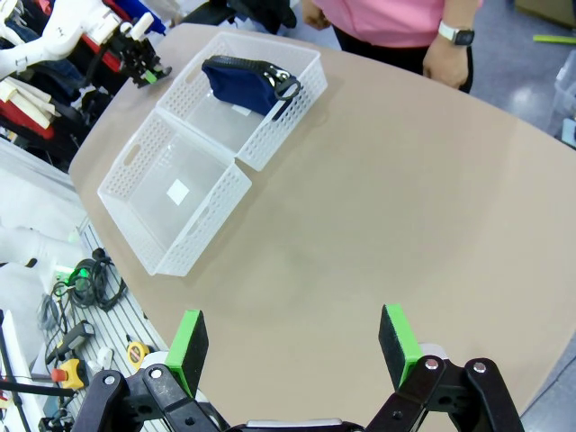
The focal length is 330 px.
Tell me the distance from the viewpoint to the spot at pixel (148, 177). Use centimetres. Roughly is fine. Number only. 65
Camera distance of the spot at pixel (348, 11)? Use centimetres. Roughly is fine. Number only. 55
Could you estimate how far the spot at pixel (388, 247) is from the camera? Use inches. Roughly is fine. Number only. 16
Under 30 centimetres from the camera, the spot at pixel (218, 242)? no
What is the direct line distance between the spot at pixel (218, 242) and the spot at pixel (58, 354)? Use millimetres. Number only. 724
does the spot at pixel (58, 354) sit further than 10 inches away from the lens yes
